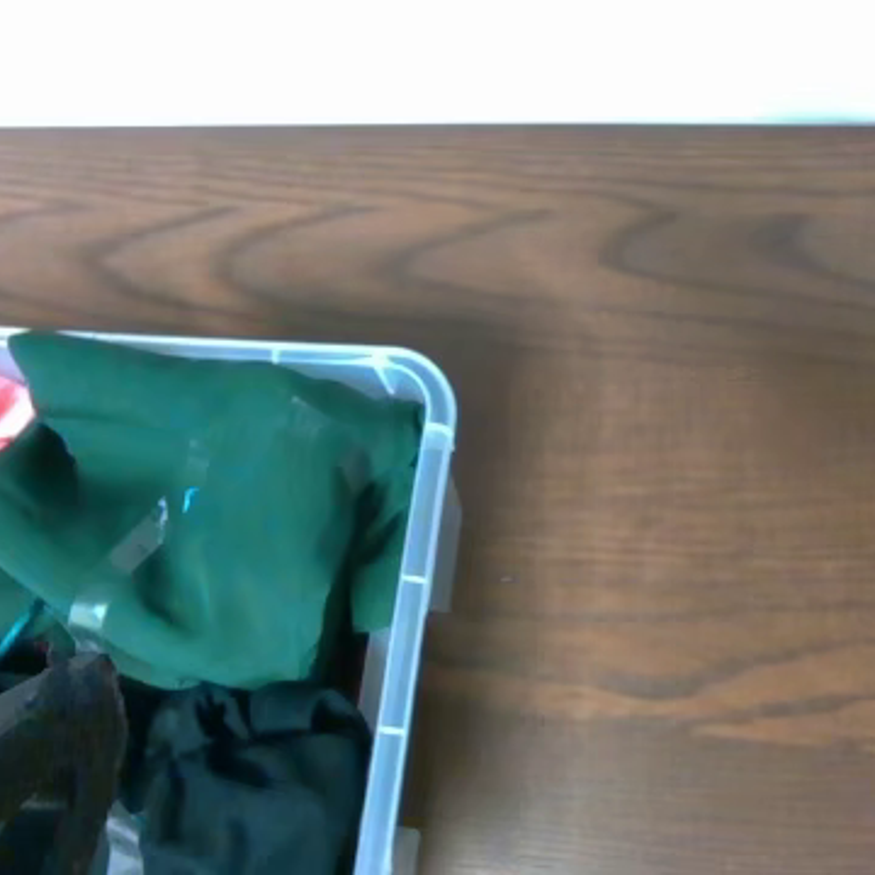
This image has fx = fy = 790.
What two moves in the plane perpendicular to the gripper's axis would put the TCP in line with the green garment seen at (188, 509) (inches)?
left: 4.9, down: 3.1

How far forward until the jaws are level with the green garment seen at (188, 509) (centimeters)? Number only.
18.5

